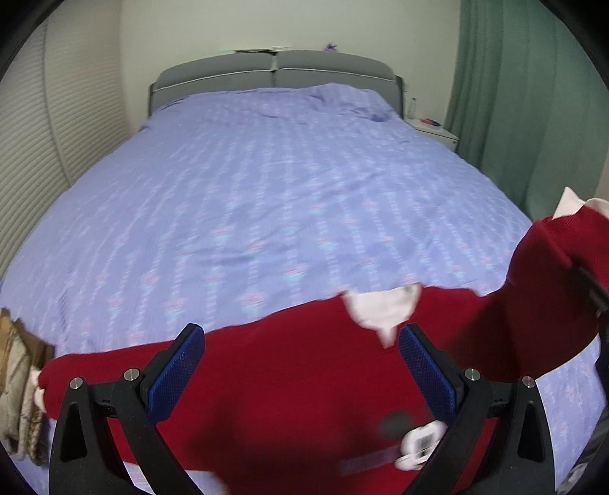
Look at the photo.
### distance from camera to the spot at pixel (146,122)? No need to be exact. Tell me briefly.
That's 960 mm.

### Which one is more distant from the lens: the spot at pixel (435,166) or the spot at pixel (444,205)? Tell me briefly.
The spot at pixel (435,166) is further.

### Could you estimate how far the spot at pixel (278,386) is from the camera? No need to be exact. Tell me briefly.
Around 187 mm.

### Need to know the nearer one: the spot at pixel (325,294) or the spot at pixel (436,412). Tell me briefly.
The spot at pixel (436,412) sits closer.

